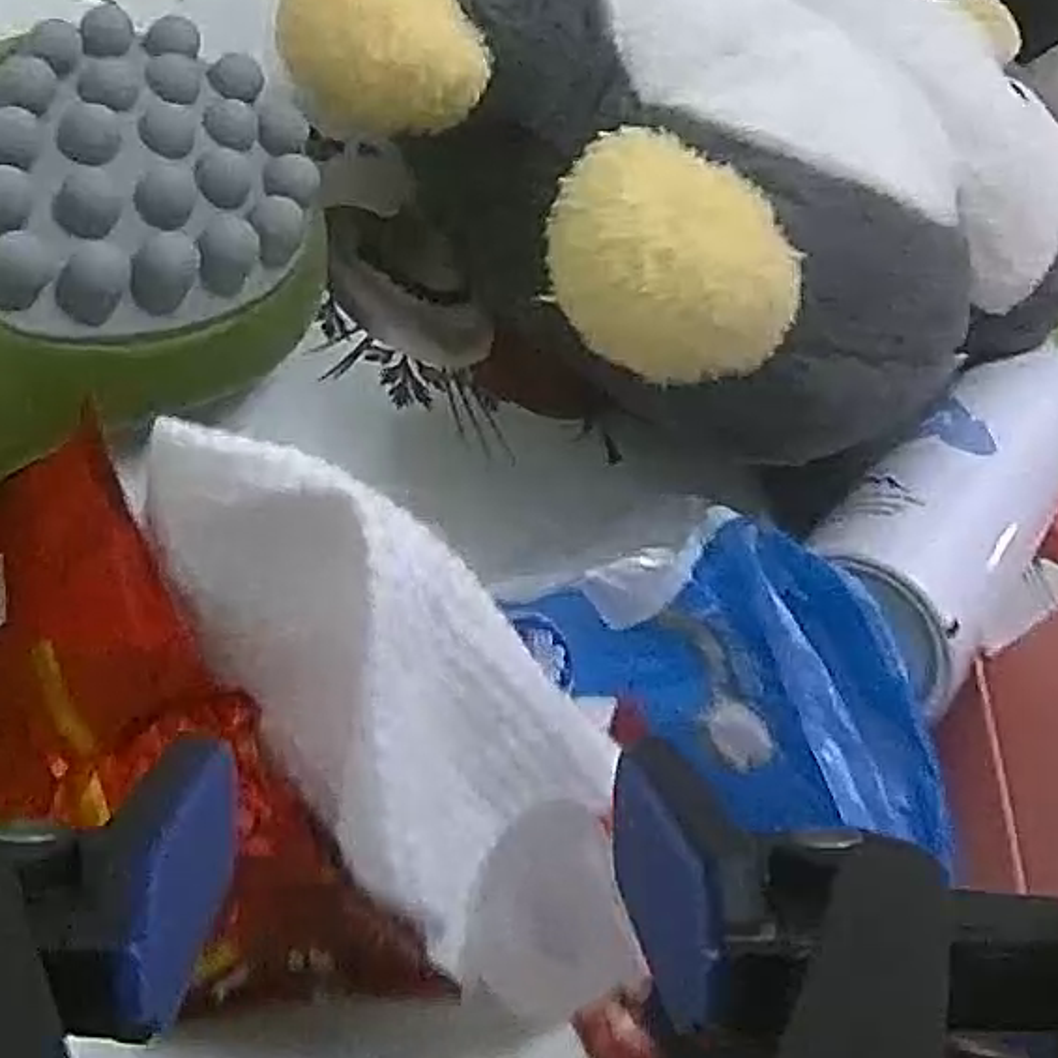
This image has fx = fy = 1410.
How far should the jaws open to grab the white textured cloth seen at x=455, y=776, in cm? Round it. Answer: 4 cm
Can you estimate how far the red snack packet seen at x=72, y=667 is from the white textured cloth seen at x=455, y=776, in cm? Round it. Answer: 7 cm
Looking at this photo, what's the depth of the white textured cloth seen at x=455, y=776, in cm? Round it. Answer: 22 cm
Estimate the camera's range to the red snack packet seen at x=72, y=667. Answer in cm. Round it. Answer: 23 cm
